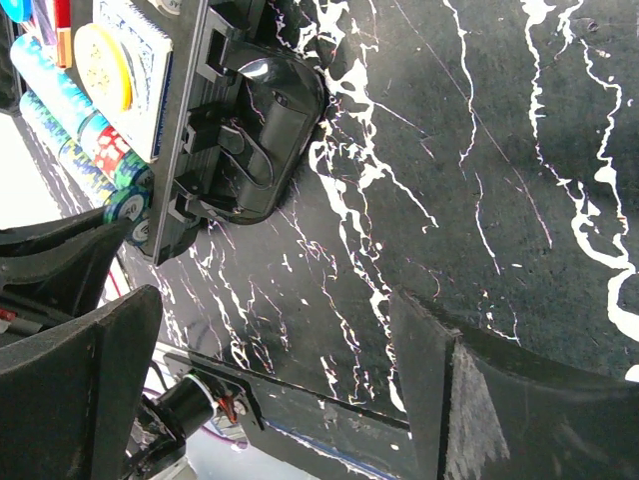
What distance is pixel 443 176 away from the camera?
0.221 m

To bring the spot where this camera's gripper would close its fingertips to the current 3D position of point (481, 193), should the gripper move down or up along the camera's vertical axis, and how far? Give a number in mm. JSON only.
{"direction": "up", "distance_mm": 41}

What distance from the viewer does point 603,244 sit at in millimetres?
188

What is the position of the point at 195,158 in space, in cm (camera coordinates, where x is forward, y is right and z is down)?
(29.0, -8.5, -5.5)

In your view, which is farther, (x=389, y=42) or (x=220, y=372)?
(x=220, y=372)

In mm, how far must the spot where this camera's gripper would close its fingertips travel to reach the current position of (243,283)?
248

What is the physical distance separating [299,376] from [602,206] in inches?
11.35

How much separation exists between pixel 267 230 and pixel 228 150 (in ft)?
0.251

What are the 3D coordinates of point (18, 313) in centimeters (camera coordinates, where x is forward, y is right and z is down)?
(20.8, -15.2, 3.7)

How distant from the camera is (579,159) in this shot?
180mm

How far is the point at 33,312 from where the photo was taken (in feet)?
0.716

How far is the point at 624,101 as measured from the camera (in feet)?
0.536

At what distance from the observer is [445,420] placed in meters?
0.095

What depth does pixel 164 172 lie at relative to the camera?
0.290 meters

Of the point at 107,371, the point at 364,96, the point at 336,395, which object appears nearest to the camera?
the point at 107,371

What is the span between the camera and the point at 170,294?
0.506 meters

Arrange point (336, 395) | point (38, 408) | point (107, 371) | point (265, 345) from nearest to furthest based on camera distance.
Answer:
point (38, 408), point (107, 371), point (336, 395), point (265, 345)

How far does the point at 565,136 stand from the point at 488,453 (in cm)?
14.8

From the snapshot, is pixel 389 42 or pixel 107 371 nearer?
pixel 107 371

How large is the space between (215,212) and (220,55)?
0.384 ft

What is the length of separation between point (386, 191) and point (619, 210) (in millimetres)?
108

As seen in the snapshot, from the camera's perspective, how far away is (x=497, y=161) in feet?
0.658

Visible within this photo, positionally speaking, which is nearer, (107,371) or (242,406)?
(107,371)

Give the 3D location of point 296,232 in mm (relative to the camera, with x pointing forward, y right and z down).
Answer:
(312, -17, -5)

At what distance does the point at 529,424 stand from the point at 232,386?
0.471m

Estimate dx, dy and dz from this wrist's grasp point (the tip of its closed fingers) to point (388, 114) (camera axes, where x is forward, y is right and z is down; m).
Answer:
(0.077, 0.052, -0.084)

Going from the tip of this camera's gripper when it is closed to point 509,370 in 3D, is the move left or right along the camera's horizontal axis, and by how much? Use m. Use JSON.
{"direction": "right", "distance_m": 0.049}
